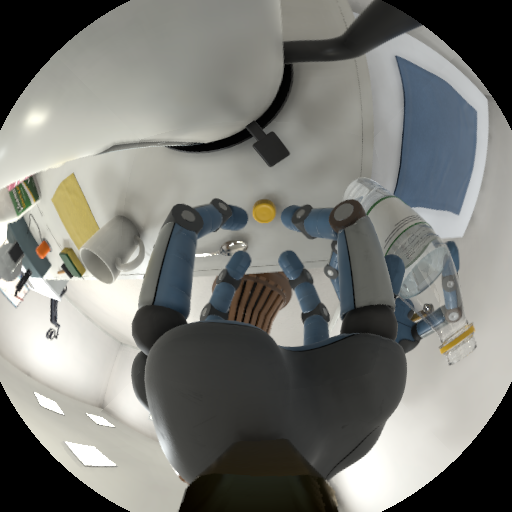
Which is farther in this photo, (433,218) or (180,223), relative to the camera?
(433,218)

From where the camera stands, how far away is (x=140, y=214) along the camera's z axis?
23.3 cm

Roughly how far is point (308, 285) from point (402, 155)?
28.3cm

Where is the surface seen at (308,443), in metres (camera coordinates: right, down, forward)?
(0.013, 0.045, 0.022)

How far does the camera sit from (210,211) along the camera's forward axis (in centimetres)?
10.9

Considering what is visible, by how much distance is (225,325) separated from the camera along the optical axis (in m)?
0.037

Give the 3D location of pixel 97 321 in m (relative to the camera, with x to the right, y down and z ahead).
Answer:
(-4.600, 1.901, 3.213)

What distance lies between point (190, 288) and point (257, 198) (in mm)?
175

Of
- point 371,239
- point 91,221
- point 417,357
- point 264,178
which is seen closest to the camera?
point 371,239

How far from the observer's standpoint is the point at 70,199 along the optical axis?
196 mm

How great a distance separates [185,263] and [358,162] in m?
0.228

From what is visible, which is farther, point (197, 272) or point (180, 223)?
point (197, 272)

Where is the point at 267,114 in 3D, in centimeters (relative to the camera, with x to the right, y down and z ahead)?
(1.2, -14.4, 13.3)

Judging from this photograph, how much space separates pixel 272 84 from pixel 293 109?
85mm

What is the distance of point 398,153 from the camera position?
0.605 ft

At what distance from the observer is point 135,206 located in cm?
22.3

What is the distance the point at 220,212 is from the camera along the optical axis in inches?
4.71

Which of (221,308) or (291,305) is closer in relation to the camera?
(221,308)

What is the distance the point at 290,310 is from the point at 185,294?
6.359 feet

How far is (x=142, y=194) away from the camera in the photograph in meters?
0.210

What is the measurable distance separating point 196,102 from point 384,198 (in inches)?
6.57

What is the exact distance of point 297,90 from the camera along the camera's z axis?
12.3 cm

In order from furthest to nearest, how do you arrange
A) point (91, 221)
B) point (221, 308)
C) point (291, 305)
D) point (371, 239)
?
point (291, 305) → point (91, 221) → point (221, 308) → point (371, 239)
